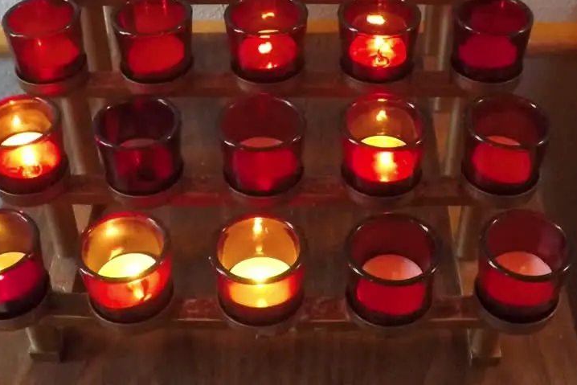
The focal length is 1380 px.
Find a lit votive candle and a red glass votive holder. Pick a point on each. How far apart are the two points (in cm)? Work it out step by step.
Lit votive candle: at (259, 270), depth ≈ 96.7 cm
Red glass votive holder: at (391, 268), depth ≈ 95.6 cm
Difference across the image ≈ 9.2 cm
Depth difference = 96.7 − 95.6 = 1.1 cm
Total distance = √(difference across the image² + depth difference²) = √(9.2² + 1.1²) = 9.3 cm
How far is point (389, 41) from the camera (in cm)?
96.7
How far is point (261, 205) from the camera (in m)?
0.940
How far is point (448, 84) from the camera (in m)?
0.977
